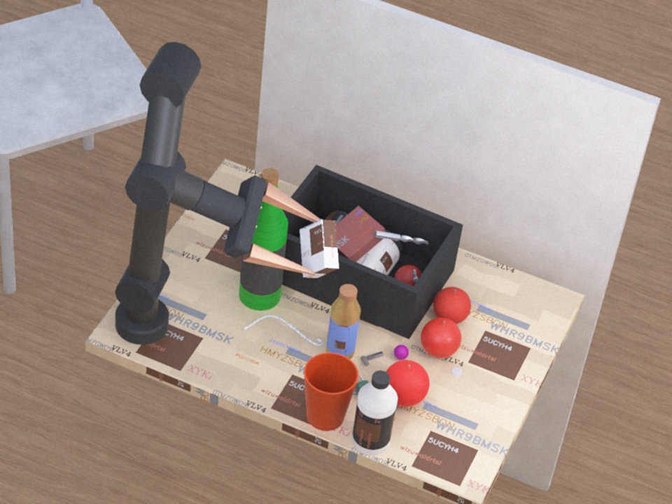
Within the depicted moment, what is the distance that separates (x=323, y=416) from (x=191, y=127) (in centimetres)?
187.8

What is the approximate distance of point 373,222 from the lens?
3246mm

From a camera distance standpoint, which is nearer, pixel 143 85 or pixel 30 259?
pixel 143 85

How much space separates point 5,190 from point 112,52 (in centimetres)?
43.6

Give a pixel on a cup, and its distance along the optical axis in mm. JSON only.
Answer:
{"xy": [329, 389], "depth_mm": 3083}

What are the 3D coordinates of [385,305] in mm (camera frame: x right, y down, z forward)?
(87, 95, 3196)

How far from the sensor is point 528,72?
10.796 ft

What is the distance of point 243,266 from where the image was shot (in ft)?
10.453

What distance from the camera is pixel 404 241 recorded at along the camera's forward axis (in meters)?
3.259

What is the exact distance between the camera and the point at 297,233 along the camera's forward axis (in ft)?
11.040

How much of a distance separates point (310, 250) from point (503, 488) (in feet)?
4.231

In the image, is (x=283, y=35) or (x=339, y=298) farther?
(x=283, y=35)

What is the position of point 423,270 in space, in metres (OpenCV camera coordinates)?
(0.161, 0.034, 3.344)

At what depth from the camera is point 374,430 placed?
2986 millimetres

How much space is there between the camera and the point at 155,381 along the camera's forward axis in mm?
4149

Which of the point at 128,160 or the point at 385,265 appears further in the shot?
the point at 128,160

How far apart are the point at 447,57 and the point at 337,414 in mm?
739

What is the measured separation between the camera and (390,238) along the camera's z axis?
3.238m
